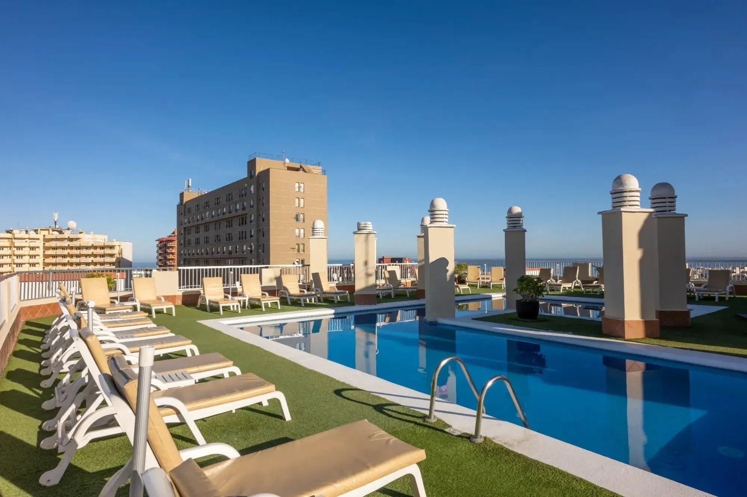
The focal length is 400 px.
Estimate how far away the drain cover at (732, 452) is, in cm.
377.1
